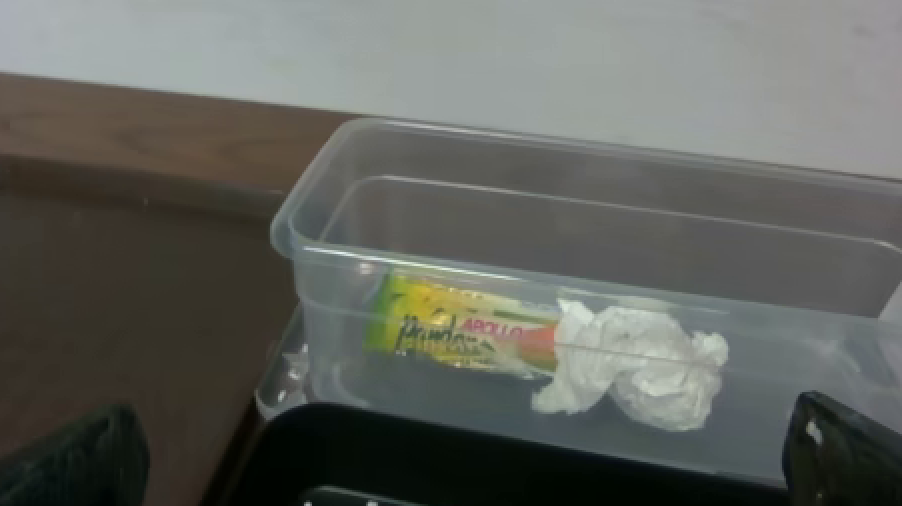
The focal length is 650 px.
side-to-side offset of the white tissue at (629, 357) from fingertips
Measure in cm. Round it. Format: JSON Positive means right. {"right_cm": 7}
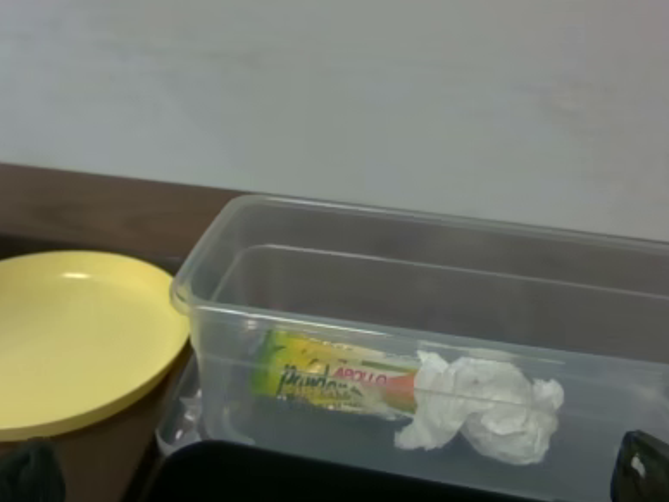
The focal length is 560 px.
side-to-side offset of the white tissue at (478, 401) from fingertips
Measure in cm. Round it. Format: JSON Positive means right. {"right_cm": 7}
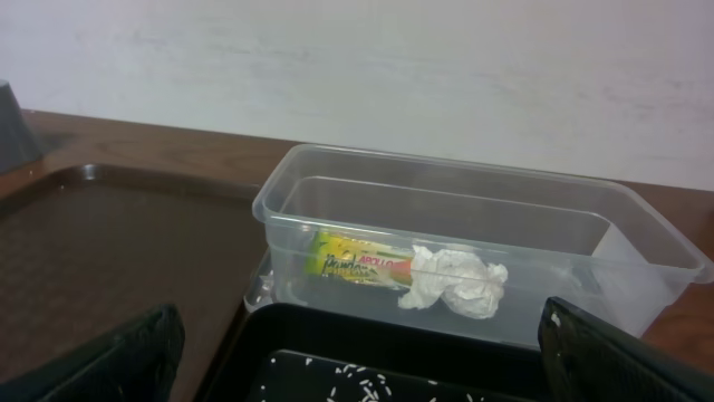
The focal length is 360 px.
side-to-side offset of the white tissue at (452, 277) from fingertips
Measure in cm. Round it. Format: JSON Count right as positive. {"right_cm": 7}
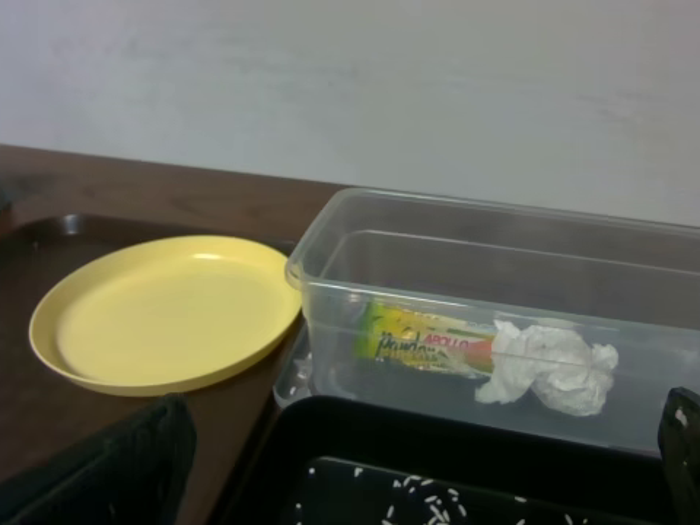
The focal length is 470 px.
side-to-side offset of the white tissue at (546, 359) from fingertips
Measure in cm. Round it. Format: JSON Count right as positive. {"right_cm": 7}
